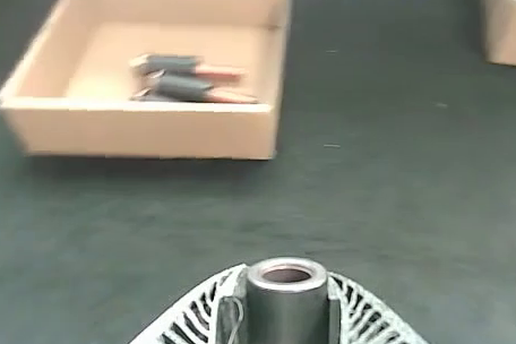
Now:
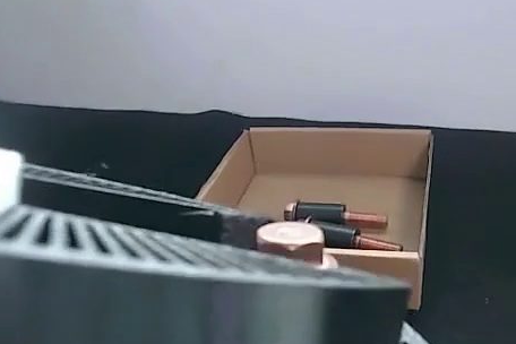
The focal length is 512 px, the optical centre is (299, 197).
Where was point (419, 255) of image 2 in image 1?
[272, 107]
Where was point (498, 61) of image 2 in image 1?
out of view
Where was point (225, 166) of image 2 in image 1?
[60, 14]
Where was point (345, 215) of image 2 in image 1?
[199, 68]
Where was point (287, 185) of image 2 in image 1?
[137, 35]
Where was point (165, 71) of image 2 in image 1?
out of view
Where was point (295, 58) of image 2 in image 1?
out of view
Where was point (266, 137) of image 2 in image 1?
out of view
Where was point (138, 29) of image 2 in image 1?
out of view
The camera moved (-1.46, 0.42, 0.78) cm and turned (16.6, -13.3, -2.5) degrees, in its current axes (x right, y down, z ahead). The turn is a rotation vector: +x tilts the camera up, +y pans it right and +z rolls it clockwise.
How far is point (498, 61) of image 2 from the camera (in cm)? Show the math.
Match in image 1: out of view, so can't triangulate
Depth by eye ≈ 43.5 cm
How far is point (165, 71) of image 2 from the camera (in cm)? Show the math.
Match in image 1: out of view, so can't triangulate
Depth by eye ≈ 54.8 cm
